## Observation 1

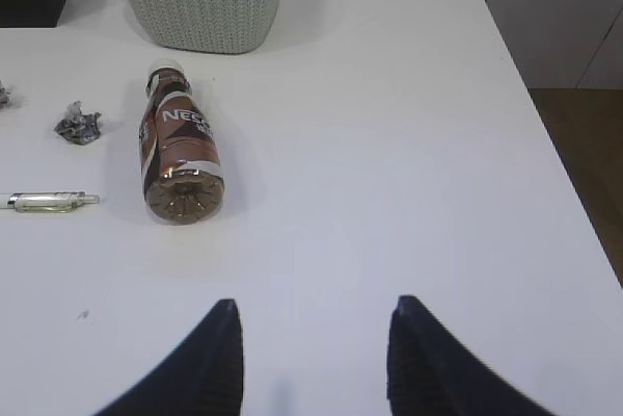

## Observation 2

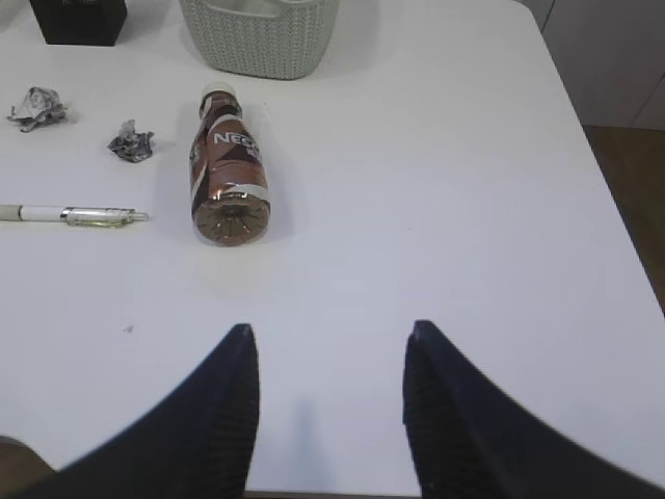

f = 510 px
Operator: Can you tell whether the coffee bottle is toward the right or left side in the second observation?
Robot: left
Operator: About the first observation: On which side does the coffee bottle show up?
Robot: left
